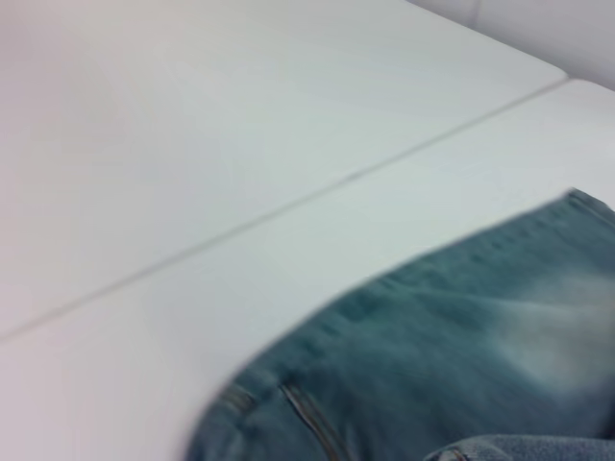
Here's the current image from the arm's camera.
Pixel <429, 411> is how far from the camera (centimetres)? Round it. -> The depth is 35 cm.
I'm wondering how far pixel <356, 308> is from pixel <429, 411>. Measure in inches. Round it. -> Around 3 in.
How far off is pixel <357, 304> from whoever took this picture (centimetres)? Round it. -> Close to 41 cm.
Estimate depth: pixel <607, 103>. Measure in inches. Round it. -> The camera is 30 in from pixel <607, 103>.
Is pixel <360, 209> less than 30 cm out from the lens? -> No
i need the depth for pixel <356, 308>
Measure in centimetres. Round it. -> That's 41 cm.
